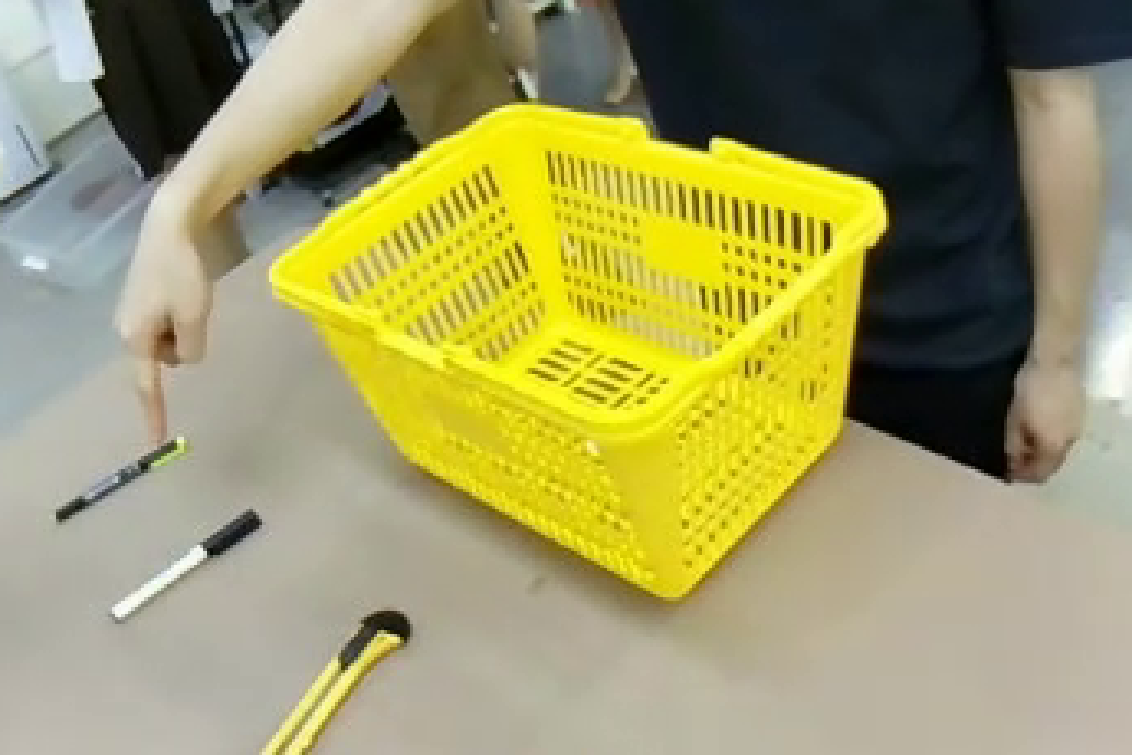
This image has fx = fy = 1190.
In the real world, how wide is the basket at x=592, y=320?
approximately 37.2 cm

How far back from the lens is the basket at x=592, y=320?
approximately 95.4 cm

